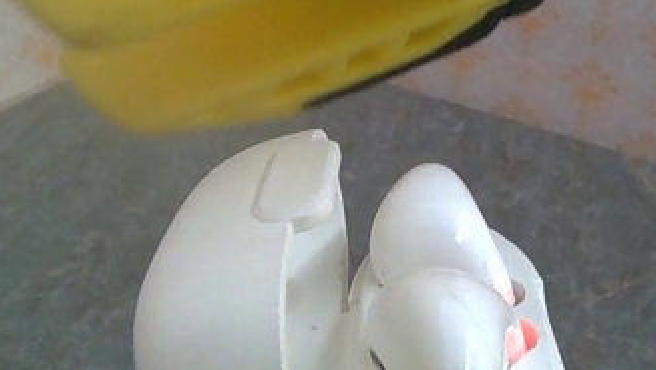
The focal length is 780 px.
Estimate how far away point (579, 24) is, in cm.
76.3
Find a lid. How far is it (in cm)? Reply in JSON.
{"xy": [237, 335], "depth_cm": 5.8}
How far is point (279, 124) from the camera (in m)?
0.748
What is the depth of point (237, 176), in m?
0.073
